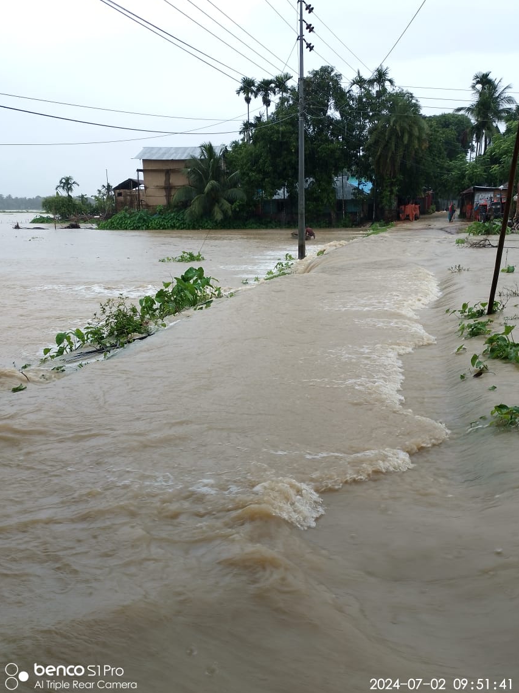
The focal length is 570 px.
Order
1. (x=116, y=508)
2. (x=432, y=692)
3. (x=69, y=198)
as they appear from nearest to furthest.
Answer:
(x=432, y=692) → (x=116, y=508) → (x=69, y=198)

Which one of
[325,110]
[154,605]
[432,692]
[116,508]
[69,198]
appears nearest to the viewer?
[432,692]

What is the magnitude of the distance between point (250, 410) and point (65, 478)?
1.73m

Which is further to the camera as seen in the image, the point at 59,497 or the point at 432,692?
the point at 59,497

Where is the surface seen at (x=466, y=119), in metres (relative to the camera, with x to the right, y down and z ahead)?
(21.10, -23.18, 58.42)

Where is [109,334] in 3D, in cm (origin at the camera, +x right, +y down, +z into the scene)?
(-237, -19, 907)

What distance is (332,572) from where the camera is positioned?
282 cm

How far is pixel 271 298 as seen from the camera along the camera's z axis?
1058cm

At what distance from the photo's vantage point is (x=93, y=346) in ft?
28.8

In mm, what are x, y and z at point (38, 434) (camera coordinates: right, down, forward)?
(-1838, 731, 4778)

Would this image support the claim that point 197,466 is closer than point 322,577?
No

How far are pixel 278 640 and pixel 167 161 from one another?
48.5 metres

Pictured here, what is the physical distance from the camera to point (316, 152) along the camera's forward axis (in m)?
38.0

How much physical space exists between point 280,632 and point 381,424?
249 cm

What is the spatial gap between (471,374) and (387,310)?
369cm

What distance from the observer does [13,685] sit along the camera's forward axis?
7.12ft

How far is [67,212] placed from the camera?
213 feet

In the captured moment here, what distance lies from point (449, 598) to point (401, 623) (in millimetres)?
304

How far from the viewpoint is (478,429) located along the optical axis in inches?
175

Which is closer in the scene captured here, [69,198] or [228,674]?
[228,674]

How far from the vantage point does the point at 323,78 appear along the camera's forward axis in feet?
122

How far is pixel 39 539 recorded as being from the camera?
322 centimetres

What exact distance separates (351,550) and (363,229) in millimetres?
36804
